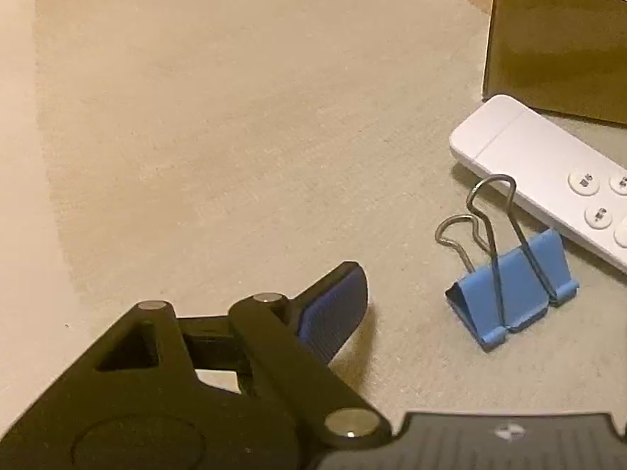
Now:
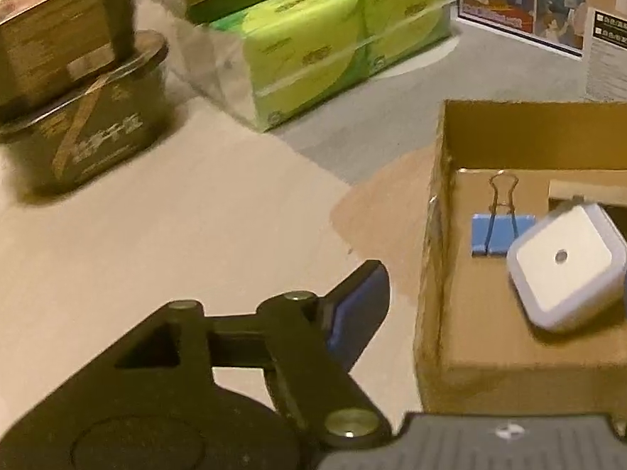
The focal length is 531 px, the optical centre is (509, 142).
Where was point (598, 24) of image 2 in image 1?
out of view
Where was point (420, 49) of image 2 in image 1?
out of view
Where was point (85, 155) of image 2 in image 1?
out of view
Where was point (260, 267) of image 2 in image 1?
out of view
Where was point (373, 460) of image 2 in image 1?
on the gripper
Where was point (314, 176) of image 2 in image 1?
out of view
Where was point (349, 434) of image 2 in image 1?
on the gripper
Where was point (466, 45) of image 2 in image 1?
out of view
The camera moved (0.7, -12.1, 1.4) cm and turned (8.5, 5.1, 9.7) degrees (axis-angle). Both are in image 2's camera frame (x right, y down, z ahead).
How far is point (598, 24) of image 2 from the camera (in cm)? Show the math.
Same point in image 1: out of view, so can't triangulate
Depth ≈ 45.8 cm
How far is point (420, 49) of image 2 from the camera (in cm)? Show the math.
Same point in image 1: out of view, so can't triangulate
Depth ≈ 56.7 cm
